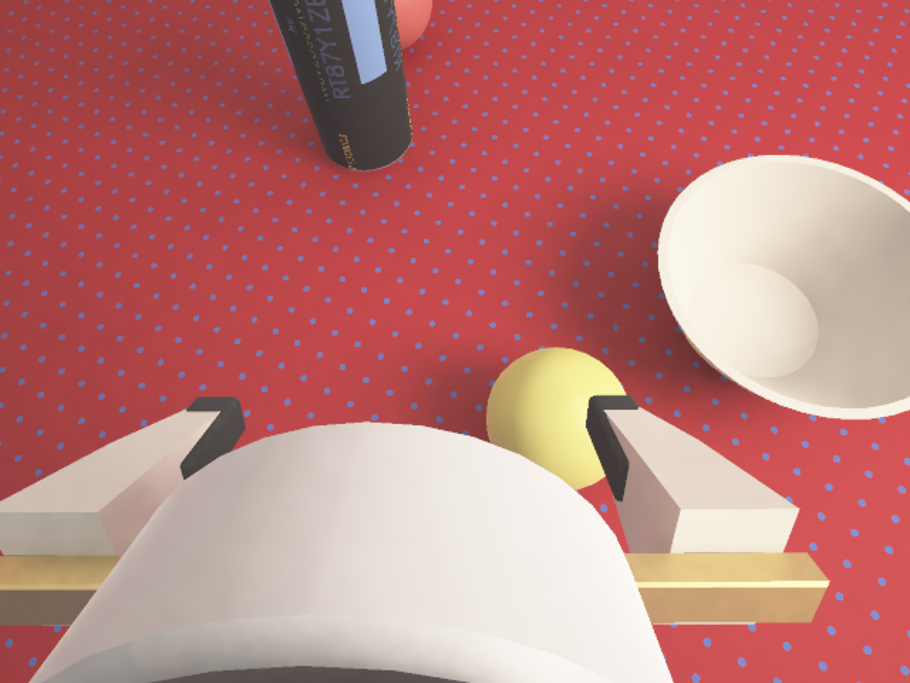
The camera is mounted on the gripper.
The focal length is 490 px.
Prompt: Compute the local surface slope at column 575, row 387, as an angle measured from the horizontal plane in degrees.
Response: 10

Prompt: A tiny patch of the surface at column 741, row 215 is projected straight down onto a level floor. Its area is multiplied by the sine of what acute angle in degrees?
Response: 31

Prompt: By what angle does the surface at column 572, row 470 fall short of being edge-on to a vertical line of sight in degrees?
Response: 35

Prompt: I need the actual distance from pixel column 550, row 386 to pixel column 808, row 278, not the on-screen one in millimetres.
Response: 160

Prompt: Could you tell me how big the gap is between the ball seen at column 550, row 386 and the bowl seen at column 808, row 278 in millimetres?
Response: 31

